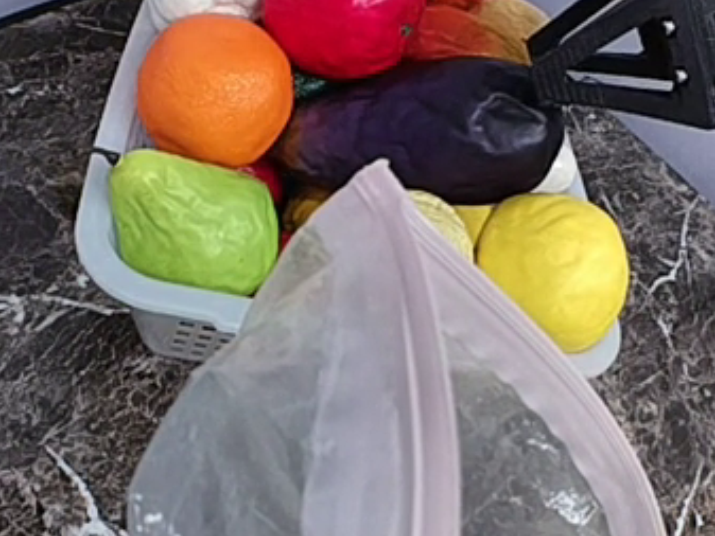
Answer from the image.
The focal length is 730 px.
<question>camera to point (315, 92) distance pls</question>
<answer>Roughly 35.3 cm.</answer>
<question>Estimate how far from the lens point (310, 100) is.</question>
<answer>Roughly 34.9 cm.</answer>
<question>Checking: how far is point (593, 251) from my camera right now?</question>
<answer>Roughly 31.7 cm.</answer>
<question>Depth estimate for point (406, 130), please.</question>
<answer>Roughly 32.7 cm.</answer>
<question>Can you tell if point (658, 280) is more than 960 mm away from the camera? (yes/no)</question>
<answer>No.</answer>
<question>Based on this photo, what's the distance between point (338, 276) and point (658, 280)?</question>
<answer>Roughly 51.1 cm.</answer>
